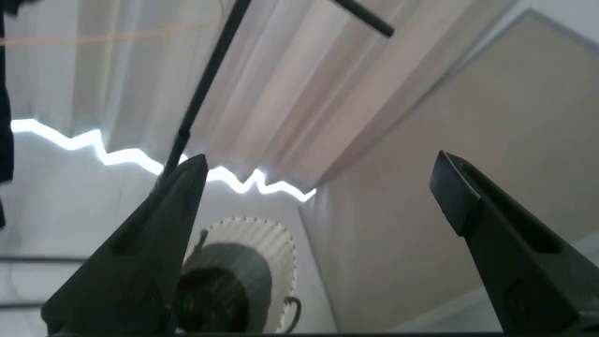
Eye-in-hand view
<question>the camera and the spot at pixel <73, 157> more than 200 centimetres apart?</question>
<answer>No.</answer>
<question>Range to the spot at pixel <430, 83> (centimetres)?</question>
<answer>121.3 centimetres.</answer>
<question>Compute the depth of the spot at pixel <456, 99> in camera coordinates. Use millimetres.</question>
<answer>1210 millimetres.</answer>
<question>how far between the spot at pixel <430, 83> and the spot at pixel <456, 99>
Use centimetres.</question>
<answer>12.0 centimetres.</answer>
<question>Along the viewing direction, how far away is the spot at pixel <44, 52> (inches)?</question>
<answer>32.1 inches.</answer>
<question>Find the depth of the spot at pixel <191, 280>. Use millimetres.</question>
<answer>1062 millimetres.</answer>
